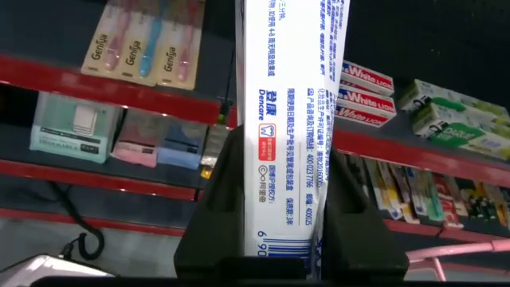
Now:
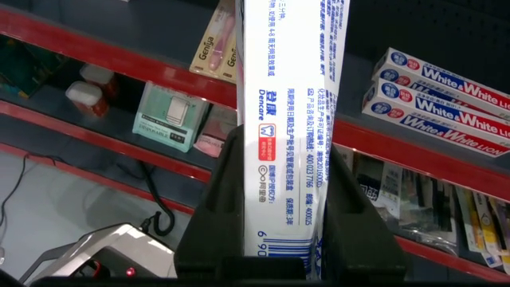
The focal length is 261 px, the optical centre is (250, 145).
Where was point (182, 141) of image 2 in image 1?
[96, 151]
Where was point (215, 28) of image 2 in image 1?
[108, 24]
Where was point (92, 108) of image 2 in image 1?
out of view
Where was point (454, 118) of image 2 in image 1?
[344, 97]
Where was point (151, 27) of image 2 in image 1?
[26, 25]
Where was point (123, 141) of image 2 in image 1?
[19, 161]
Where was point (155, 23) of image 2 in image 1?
[31, 20]
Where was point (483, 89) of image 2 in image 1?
[364, 71]
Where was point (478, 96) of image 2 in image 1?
[361, 77]
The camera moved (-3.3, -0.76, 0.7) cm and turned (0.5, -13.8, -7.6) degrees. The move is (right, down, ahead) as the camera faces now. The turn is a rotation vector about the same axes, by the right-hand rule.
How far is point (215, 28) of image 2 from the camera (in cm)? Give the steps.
Same point in image 1: (108, 24)
Lens distortion: small
Corrected for the turn = (108, 24) rotated by (-0.5, 13.8, 7.6) degrees = (196, 25)
Shift in x = 196 − 215 = -19 px
Pixels from centre = 196 − 250 = -54 px
Depth = (focal length × move right − pixels from centre × move ahead) ÷ shift = (261 × (-3.3) − (-54) × 0.7) ÷ (-19) = (-861.3 − (-37.8)) ÷ (-19) = -823.5 ÷ (-19) = 43.3 cm
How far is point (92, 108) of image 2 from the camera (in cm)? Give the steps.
Same point in image 1: out of view, so can't triangulate
Estimated depth ≈ 74.3 cm
